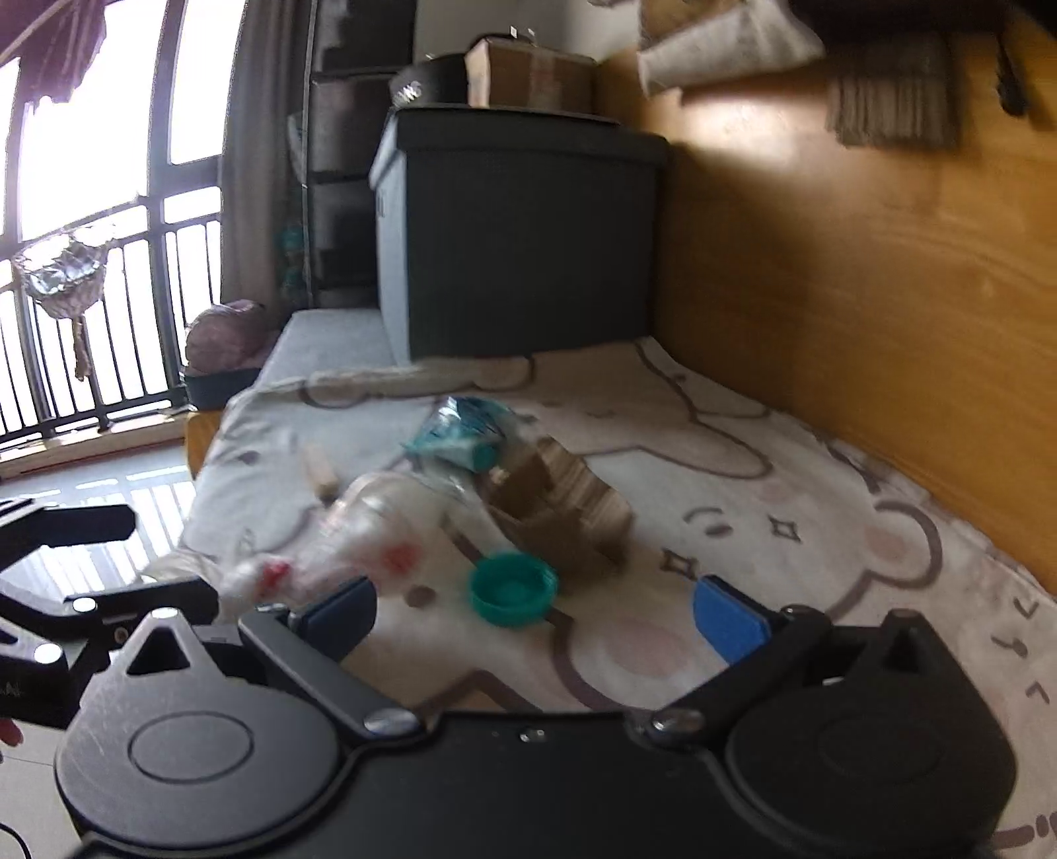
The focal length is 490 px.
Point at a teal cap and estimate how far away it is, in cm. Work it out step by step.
Location: (512, 587)
Edge pixels: (469, 575), (552, 603)
Span in the image = sqrt((552 - 469)^2 + (603 - 575)^2) = 88 px
Actual span: about 5.1 cm
Depth = focal length * actual span / span in the image = 490 * 5.1 / 88 = 28.4 cm
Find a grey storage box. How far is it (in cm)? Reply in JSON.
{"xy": [521, 244], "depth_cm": 57.7}
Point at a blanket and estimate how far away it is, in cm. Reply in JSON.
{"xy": [759, 423], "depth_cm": 49.2}
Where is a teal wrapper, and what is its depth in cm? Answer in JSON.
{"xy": [462, 430], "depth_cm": 38.6}
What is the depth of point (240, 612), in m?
0.215
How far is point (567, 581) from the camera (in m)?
0.297
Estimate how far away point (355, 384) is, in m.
0.558
